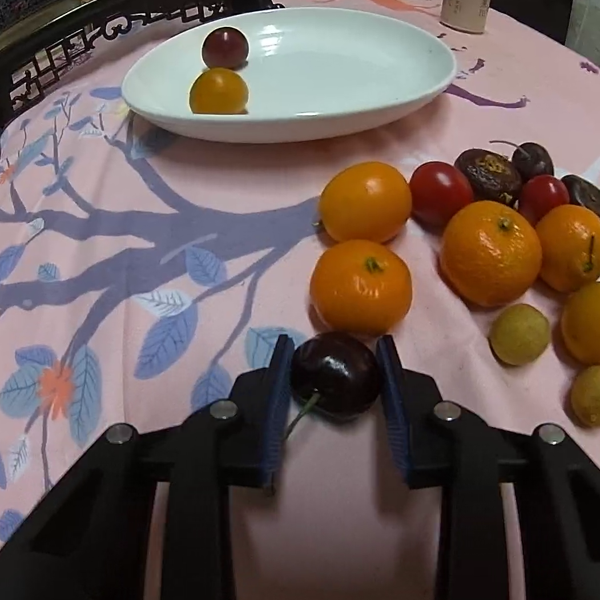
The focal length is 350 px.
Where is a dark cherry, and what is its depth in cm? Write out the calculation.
Location: (335, 374)
Edges: (294, 351), (376, 399)
Size in the image = √((376 - 294)² + (399 - 351)²) = 95 px
Real size ≈ 3.0 cm
Distance from the camera = focal length · real size / size in the image = 350 · 3.0 / 95 = 11.1 cm
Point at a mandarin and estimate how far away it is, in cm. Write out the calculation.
Location: (362, 288)
Edges: (310, 277), (412, 298)
Size in the image = √((412 - 310)² + (298 - 277)²) = 104 px
Real size ≈ 3.7 cm
Distance from the camera = focal length · real size / size in the image = 350 · 3.7 / 104 = 12.5 cm
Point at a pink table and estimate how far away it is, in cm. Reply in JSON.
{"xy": [49, 246], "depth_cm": 15.5}
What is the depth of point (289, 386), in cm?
10.6
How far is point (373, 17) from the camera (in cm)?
29.4
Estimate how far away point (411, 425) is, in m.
0.077
